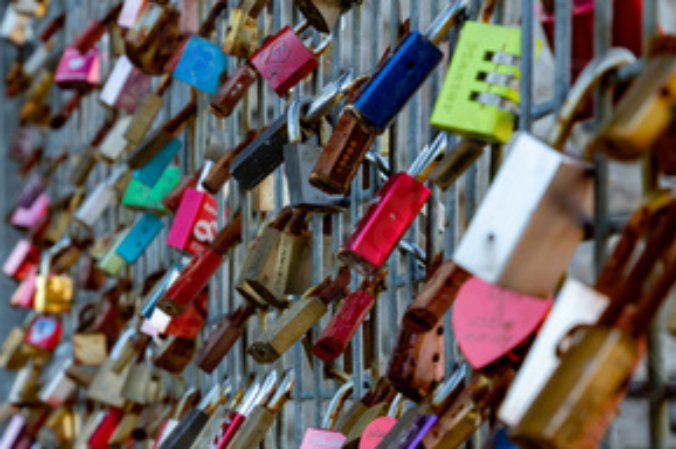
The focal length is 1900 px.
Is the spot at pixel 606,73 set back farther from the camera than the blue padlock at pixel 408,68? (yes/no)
No
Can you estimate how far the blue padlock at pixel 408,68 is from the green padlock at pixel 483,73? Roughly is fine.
About 8 centimeters
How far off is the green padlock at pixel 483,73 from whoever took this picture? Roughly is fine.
About 58 centimeters
